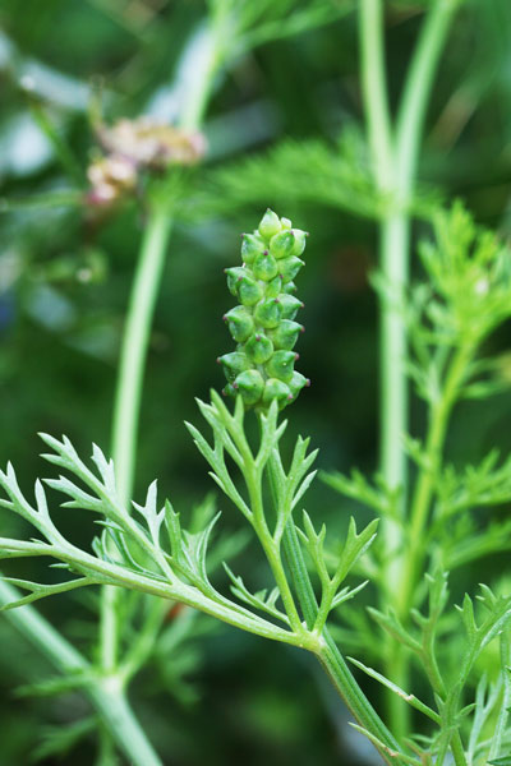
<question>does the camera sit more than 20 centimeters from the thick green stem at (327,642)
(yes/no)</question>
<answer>No.</answer>
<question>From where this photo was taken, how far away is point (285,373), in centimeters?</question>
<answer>12.1</answer>
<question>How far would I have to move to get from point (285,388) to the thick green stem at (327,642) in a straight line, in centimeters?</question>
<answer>2.4</answer>
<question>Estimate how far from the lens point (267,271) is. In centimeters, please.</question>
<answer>12.2</answer>
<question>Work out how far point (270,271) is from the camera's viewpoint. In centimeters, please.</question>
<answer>12.2</answer>
